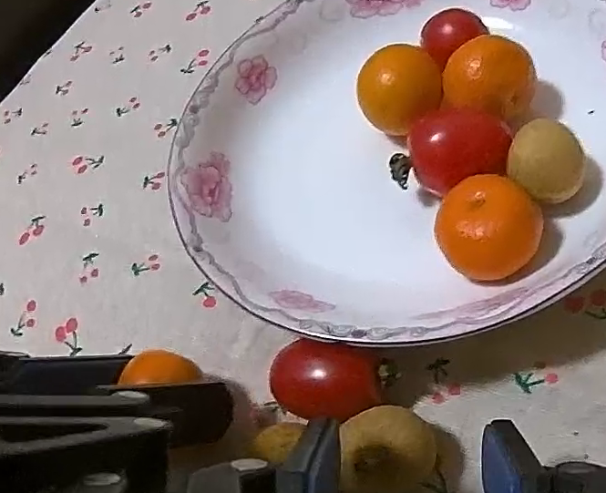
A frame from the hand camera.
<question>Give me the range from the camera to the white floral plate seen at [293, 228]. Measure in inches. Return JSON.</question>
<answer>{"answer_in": 9.9}</answer>
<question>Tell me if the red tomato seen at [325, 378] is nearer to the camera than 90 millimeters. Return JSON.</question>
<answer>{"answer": false}</answer>
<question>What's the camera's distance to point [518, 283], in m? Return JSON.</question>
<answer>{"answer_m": 0.199}</answer>
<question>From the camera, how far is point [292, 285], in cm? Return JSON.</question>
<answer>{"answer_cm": 22.7}</answer>
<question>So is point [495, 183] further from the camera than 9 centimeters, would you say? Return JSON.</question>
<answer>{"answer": true}</answer>
